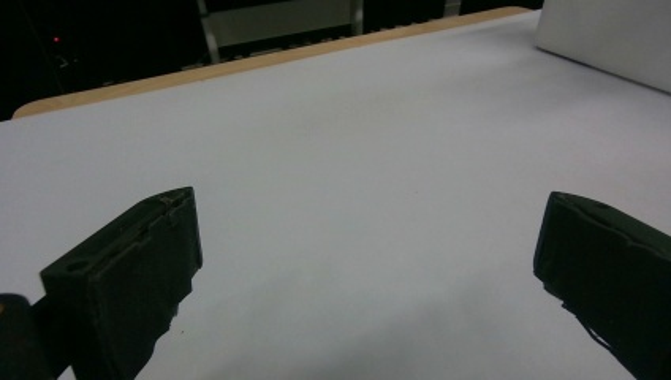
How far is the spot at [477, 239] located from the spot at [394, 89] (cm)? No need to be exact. 20
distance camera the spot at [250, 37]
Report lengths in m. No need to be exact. 1.67
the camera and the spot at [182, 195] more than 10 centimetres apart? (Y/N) N
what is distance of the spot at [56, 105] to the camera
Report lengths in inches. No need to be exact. 15
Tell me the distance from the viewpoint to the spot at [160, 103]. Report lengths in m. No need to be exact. 0.34
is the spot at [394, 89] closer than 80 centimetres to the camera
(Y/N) Y
